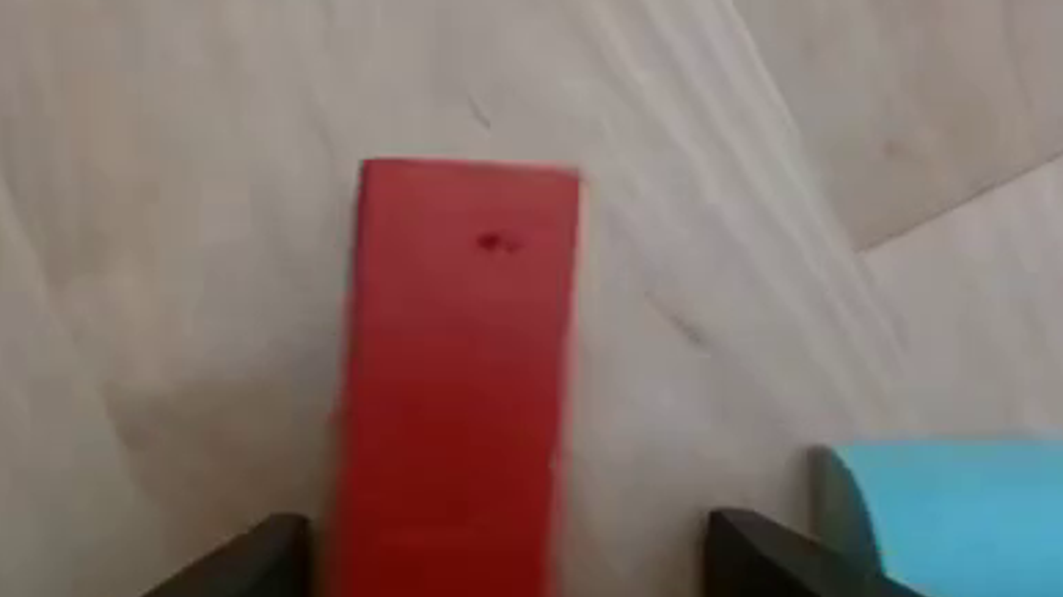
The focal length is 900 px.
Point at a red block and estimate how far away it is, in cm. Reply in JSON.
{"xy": [439, 570], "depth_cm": 9.2}
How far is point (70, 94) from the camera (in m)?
0.11
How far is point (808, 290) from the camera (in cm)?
10.9
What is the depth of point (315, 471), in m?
0.11
